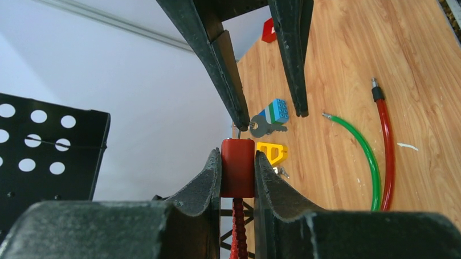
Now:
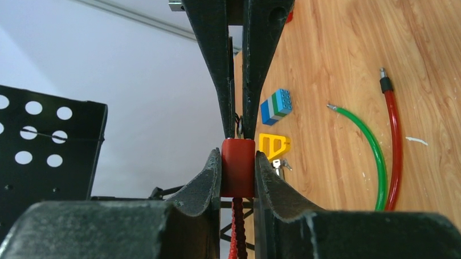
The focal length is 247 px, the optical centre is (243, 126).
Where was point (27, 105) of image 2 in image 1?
[32, 113]
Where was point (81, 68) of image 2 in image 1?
[82, 78]
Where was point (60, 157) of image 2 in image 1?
[62, 164]
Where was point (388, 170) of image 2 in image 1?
[382, 175]
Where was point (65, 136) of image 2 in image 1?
[68, 144]
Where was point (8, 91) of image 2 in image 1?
[14, 101]
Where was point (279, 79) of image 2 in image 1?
[276, 90]
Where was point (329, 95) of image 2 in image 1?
[324, 104]
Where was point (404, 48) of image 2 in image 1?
[393, 59]
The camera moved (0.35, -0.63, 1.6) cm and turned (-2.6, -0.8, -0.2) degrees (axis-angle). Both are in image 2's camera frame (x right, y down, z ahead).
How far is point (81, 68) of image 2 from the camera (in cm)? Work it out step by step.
In image 1: (82, 78)
Lens distortion: small
Corrected for the turn = (82, 78) rotated by (2.6, 0.8, 0.2) degrees = (85, 66)
Disparity in x = 85 - 81 = 4 px, too small to triangulate
Depth ≈ 75.1 cm
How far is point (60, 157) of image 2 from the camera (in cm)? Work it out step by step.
In image 1: (62, 164)
Lens distortion: small
Corrected for the turn = (62, 164) rotated by (2.6, 0.8, 0.2) degrees = (68, 152)
Disparity in x = 68 - 60 = 8 px, too small to triangulate
Depth ≈ 42.8 cm
